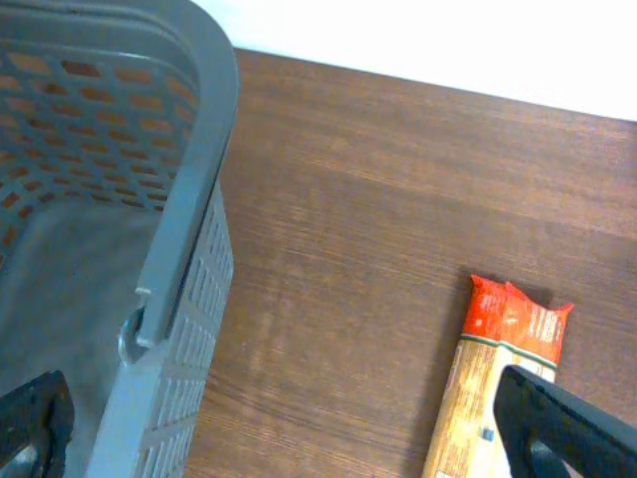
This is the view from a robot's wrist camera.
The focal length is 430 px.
As far as I can tell, pixel (20,229) is 43 centimetres from the camera.
The distance between the lens and pixel (507,356) is 40 centimetres.
The picture puts pixel (543,101) at a depth of 53 centimetres.
The distance between the lens and pixel (321,270) is 46 centimetres.
